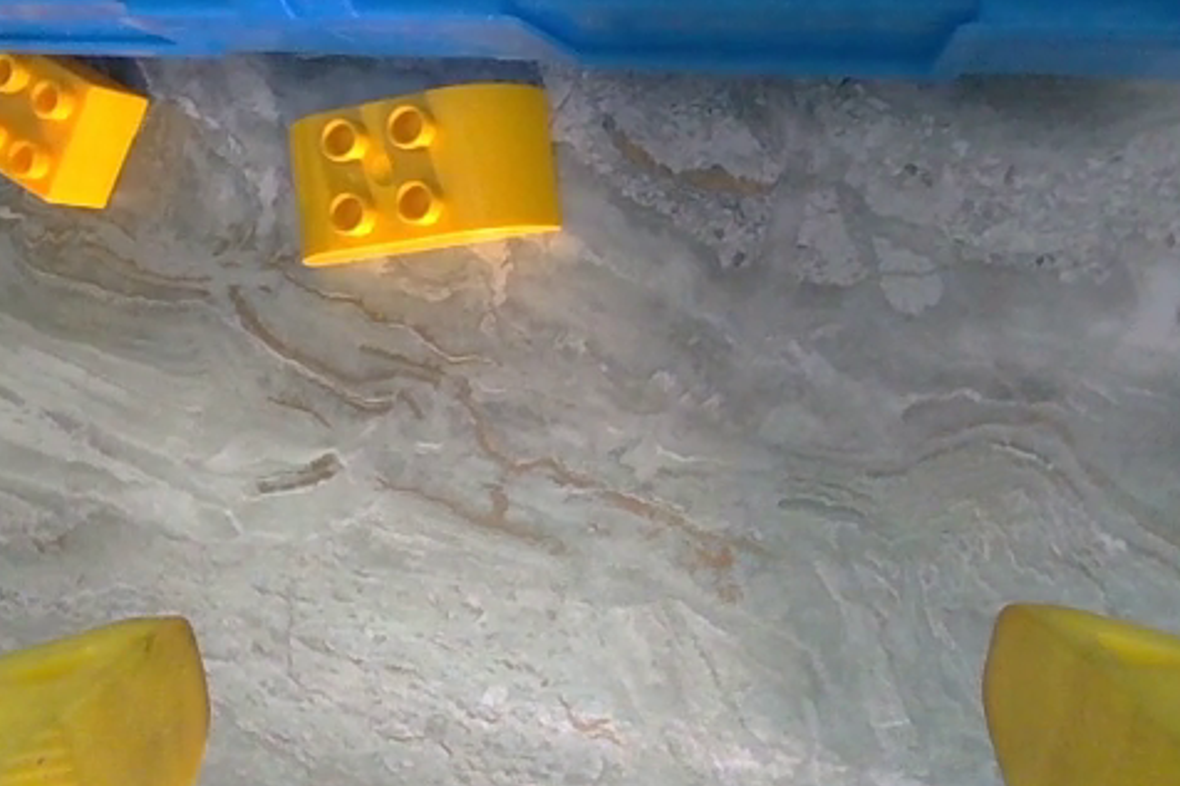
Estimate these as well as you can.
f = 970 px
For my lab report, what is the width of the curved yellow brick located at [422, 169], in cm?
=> approx. 3.3 cm
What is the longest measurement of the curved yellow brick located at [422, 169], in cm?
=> approx. 5.9 cm
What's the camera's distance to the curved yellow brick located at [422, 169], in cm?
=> approx. 20.5 cm
